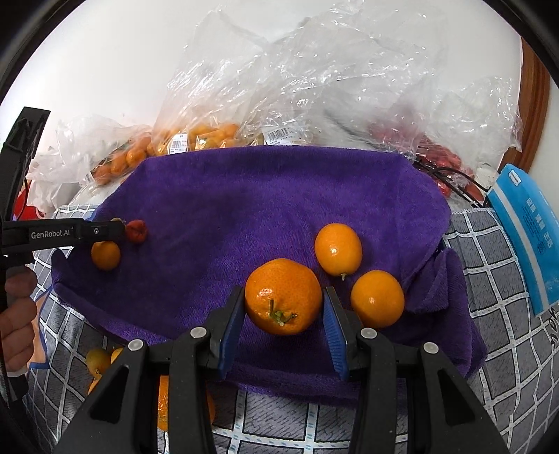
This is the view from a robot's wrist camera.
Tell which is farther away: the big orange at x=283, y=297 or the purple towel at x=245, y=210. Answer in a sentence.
When the big orange at x=283, y=297 and the purple towel at x=245, y=210 are compared by camera distance, the farther is the purple towel.

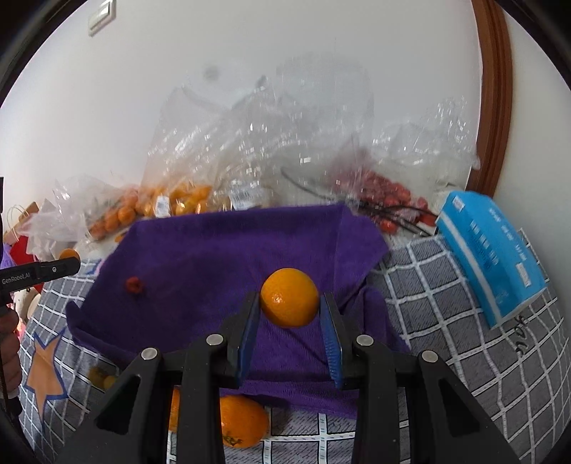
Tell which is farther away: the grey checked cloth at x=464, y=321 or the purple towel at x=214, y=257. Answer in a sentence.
When the grey checked cloth at x=464, y=321 and the purple towel at x=214, y=257 are compared by camera distance, the farther is the purple towel.

